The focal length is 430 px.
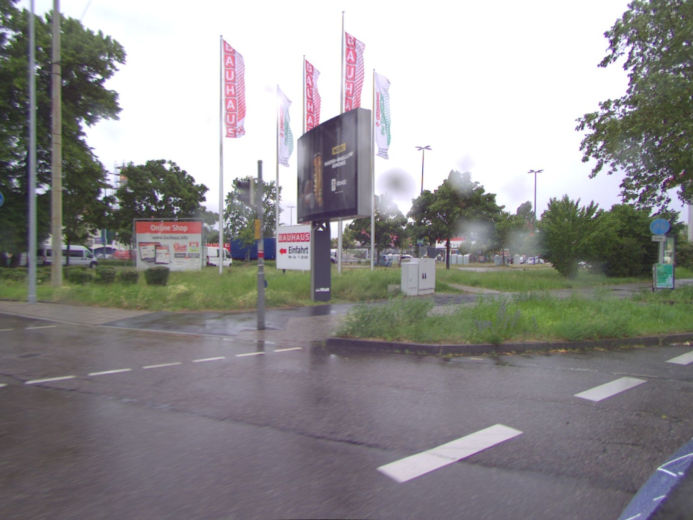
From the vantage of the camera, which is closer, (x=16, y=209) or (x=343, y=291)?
(x=343, y=291)

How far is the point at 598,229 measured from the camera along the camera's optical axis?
79.1ft

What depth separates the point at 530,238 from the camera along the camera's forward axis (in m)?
27.2

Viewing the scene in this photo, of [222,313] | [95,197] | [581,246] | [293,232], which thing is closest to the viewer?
[222,313]

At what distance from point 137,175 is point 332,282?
22.3 metres

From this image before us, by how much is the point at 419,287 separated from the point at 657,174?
1310 cm

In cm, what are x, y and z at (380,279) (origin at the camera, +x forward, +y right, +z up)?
(1771, 137, -77)

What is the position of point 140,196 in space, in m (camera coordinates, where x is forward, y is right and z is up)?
(29.96, -14.72, 4.32)

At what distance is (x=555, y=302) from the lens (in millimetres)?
11358

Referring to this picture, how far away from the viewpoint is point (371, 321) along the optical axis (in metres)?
8.09

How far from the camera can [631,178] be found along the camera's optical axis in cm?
1963

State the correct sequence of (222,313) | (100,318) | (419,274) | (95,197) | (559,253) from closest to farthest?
(100,318) → (222,313) → (419,274) → (559,253) → (95,197)

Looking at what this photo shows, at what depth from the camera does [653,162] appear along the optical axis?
20186 mm

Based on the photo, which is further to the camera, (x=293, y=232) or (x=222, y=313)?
(x=293, y=232)

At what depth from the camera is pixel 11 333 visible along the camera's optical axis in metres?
7.99

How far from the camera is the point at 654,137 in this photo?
62.1 ft

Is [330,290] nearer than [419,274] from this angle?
Yes

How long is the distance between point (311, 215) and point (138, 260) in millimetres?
13489

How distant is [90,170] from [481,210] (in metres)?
28.5

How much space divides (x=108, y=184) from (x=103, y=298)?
29369 millimetres

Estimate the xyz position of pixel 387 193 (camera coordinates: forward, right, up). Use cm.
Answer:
(4487, 426, 666)

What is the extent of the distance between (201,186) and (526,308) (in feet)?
104

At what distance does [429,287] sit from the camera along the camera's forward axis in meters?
16.0
